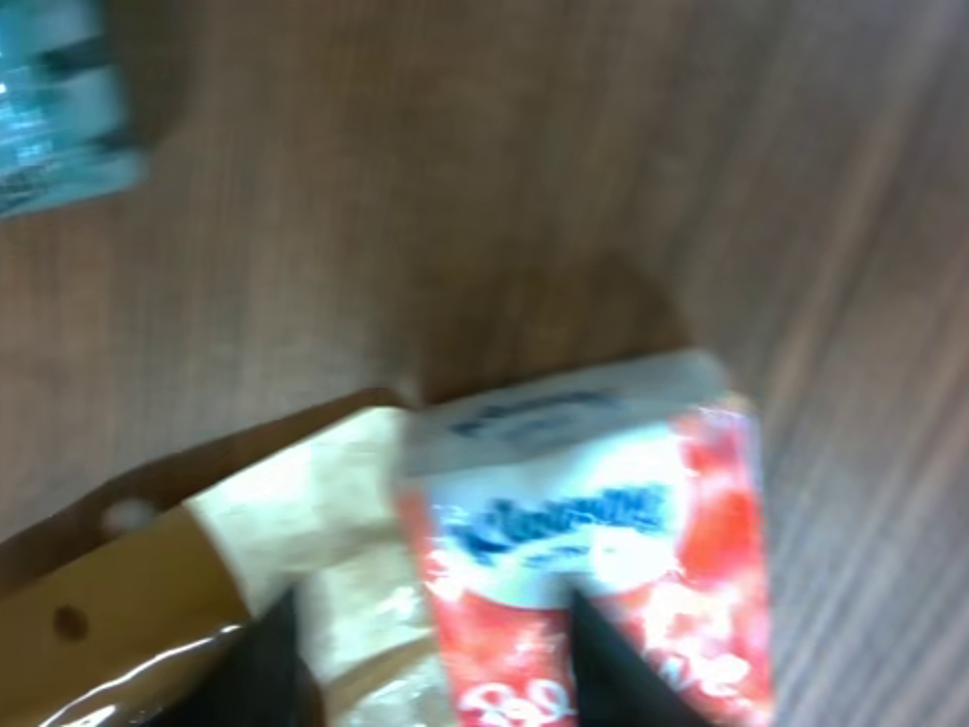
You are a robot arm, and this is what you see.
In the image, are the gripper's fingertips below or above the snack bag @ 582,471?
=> In the image, the gripper's fingertips are below the snack bag @ 582,471.
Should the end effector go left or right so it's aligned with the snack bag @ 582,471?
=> That's right.
